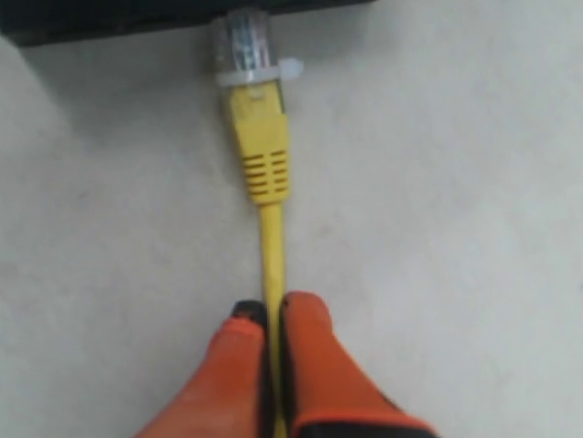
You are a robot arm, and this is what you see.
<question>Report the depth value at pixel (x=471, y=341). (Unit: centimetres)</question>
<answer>16.6 centimetres.</answer>
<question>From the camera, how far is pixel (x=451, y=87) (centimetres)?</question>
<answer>14.8 centimetres.</answer>
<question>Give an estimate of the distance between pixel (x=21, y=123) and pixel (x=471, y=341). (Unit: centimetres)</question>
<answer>13.6 centimetres.</answer>
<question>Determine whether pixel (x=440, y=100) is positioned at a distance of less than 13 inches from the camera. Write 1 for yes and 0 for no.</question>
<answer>1</answer>
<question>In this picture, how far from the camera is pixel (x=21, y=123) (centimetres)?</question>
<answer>11.2 centimetres.</answer>
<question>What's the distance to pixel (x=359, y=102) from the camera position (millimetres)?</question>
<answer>139 millimetres.</answer>
